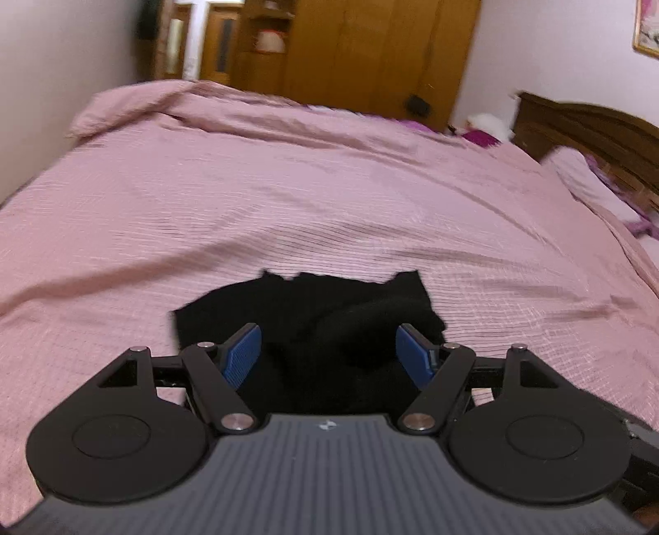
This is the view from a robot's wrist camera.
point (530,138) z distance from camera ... 60.8 in
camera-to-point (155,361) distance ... 3.4 in
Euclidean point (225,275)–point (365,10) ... 109.1 in
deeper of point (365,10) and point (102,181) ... point (365,10)
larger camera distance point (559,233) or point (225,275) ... point (559,233)
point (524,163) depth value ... 47.4 in
